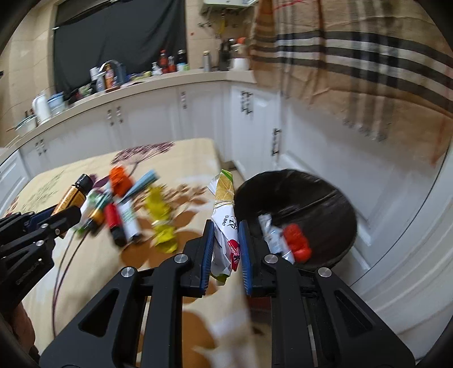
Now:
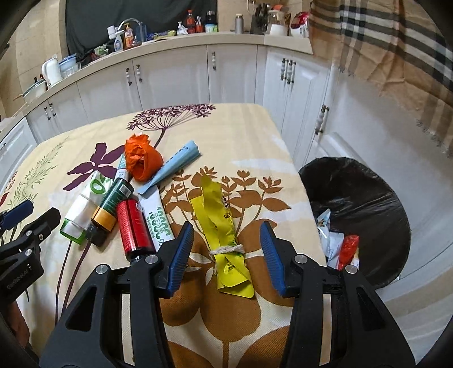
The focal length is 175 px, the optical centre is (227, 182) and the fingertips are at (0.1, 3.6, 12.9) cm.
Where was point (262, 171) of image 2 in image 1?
[194, 183]
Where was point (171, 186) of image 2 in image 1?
[138, 197]
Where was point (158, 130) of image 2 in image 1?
[133, 163]
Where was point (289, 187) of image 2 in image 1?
[210, 191]
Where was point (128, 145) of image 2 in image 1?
[111, 173]
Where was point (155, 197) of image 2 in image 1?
[128, 204]
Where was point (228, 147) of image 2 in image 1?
[177, 171]
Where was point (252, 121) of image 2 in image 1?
[197, 152]
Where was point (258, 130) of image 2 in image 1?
[199, 157]
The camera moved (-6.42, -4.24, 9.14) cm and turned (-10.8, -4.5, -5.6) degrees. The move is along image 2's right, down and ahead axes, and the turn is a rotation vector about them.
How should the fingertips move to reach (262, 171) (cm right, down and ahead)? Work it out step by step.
Same point in image 1: (194, 183)
Lens distortion: small
With the camera's turn undone = (194, 183) rotated by (10.8, 4.5, 5.6) degrees = (209, 147)
Shift in x = 209 - 262 = -53 px
Pixels from centre = 209 - 227 = -18 px
Depth = (focal length · move right - pixels from centre · move ahead) / shift = (175 · (-6.42) - (-18) · 9.14) / (-53) = (-1123.5 - (-164.52)) / (-53) = -958.98 / (-53) = 18.1 cm
Right of the camera = (x - centre x) · depth / focal length = (262 - 227) · 18.1 / 175 = 3.6 cm
Down from the camera = (y - centre y) · depth / focal length = (171 - 182) · 18.1 / 175 = -1.1 cm
From the fingertips = (right, down, depth) - fingertips = (3.6, -1.1, 18.1) - (0.1, 3.6, 12.9) = (3.5, -4.7, 5.2) cm
Is that point where the fingertips would close? no
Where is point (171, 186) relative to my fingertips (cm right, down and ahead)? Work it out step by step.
Same point in image 1: (138, 197)
Lens distortion: small
With the camera's turn undone = (138, 197) rotated by (10.8, 4.5, 5.6) degrees = (155, 156)
Shift in y = 156 - 186 = -30 px
Pixels from centre = 156 - 182 = -26 px
Depth = (focal length · move down - pixels from centre · move ahead) / shift = (175 · (-4.24) - (-26) · 9.14) / (-30) = (-742 - (-237.64)) / (-30) = -504.36 / (-30) = 16.8 cm
Right of the camera ≈ -5.6 cm
Down from the camera ≈ 0.4 cm
From the fingertips = (right, down, depth) - fingertips = (-5.6, 0.4, 16.8) - (0.1, 3.6, 12.9) = (-5.7, -3.2, 3.9) cm
Is that point where the fingertips would close? no
